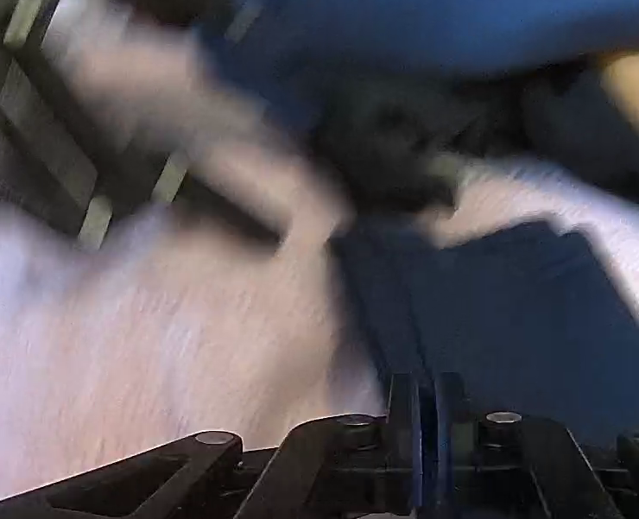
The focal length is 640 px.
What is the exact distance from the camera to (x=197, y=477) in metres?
0.079

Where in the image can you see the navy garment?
[514,319]

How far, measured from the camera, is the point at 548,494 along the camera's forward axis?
0.072 m

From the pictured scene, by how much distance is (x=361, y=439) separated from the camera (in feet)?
0.324

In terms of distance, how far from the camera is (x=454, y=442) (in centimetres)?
10.2

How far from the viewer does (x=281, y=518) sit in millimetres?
70

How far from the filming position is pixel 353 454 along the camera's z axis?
9.5 centimetres

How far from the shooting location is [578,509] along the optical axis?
0.068m

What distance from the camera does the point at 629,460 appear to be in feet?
0.265
